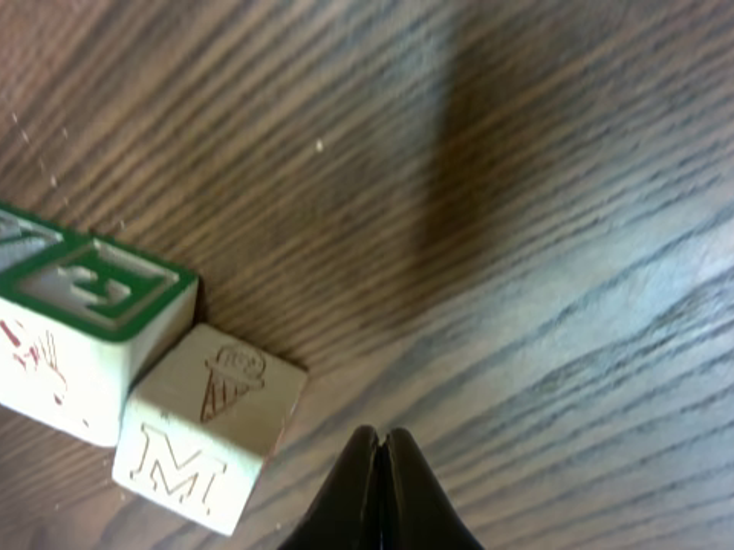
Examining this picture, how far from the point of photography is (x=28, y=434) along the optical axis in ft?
0.543

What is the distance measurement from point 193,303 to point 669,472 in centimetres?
12.1

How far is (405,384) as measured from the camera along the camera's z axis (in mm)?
121

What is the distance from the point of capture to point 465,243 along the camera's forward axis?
0.101 metres

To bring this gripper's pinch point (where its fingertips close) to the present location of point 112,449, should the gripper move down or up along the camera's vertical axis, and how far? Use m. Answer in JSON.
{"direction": "down", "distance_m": 0.021}

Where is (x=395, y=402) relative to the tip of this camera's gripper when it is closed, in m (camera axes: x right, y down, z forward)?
(0.005, -0.002, 0.030)

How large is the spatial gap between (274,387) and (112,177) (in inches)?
2.38

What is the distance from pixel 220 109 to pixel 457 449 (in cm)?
9.8

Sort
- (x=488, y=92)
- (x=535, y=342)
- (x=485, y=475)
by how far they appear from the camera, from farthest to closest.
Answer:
(x=485, y=475) > (x=535, y=342) > (x=488, y=92)

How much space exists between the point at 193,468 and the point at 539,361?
78 mm

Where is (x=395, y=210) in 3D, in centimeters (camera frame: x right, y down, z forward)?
(0.6, -1.3, 10.1)

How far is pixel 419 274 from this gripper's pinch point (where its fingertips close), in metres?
0.038

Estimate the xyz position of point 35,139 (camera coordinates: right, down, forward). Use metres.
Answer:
(-0.075, -0.031, 0.113)

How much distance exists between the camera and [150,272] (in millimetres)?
116

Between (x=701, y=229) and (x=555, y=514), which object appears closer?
(x=701, y=229)

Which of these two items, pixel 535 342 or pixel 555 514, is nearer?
pixel 535 342

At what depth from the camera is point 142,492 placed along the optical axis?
0.112 m

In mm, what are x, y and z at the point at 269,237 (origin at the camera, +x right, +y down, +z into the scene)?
(-22, -8, 111)

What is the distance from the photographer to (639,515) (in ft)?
0.404

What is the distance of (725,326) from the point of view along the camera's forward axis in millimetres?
97

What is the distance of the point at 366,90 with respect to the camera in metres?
0.092

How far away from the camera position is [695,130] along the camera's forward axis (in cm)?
8.2

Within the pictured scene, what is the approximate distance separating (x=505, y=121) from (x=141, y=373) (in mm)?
89

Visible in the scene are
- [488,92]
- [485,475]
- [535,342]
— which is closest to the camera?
[488,92]

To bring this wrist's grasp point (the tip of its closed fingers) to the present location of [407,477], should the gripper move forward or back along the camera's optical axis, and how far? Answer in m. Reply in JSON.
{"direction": "back", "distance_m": 0.023}

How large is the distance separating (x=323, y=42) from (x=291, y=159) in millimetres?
23

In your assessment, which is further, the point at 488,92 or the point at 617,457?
the point at 617,457
